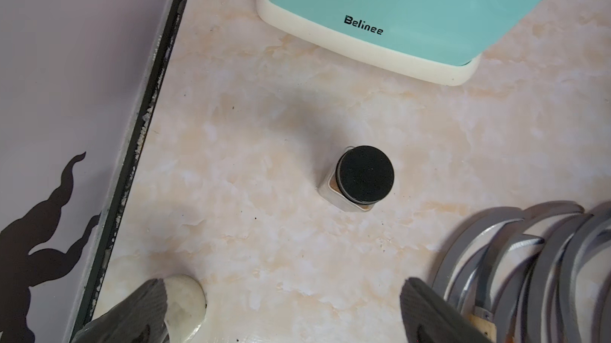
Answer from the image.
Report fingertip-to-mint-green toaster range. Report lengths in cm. 24.8 centimeters
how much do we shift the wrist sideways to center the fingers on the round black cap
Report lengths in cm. Right by 6.3 centimeters
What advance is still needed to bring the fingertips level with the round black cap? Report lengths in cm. 10.2 centimeters
